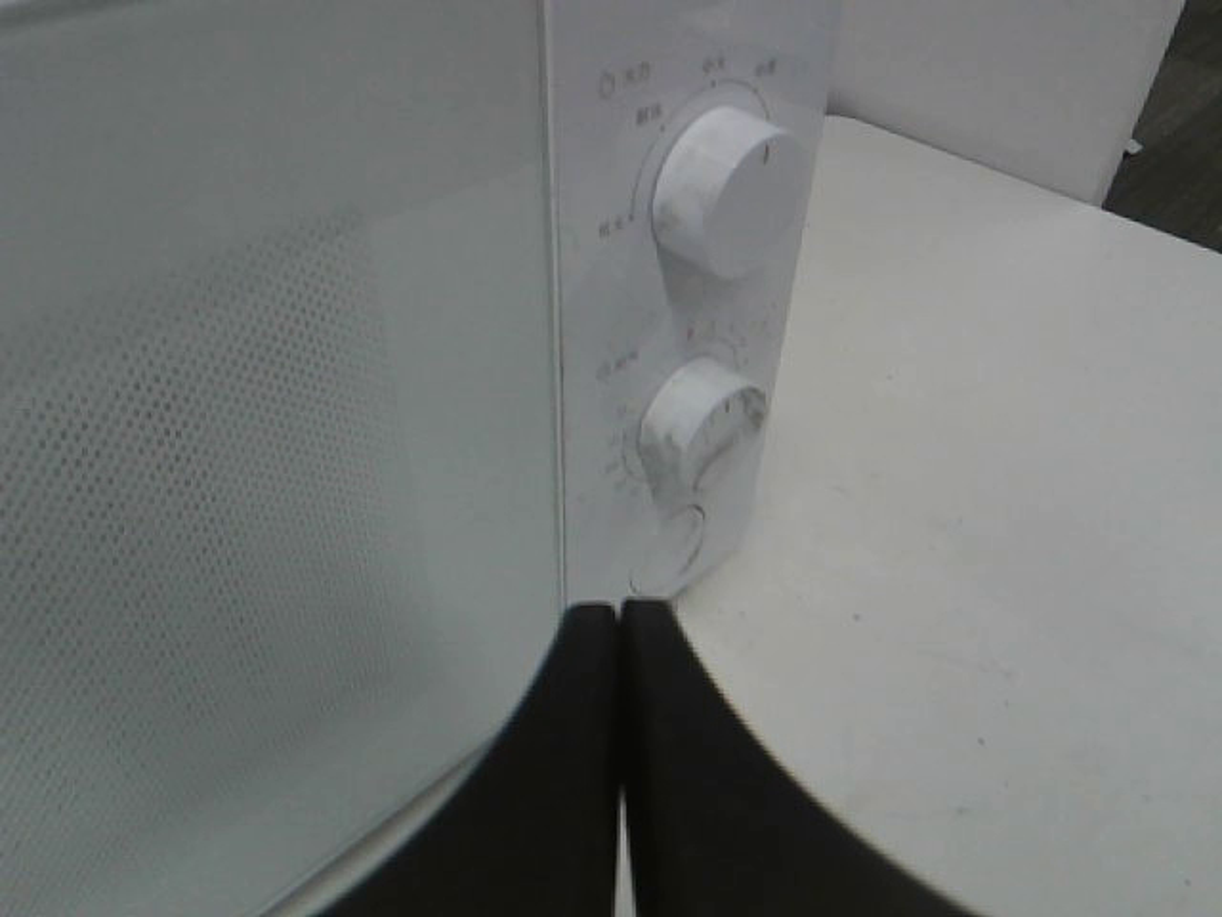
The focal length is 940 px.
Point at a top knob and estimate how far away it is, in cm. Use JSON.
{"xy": [732, 180], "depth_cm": 20.4}
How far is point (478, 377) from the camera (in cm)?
20.3
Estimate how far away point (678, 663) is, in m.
0.10
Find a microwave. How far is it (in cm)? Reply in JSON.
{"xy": [396, 297], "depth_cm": 17.6}
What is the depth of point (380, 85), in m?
0.15
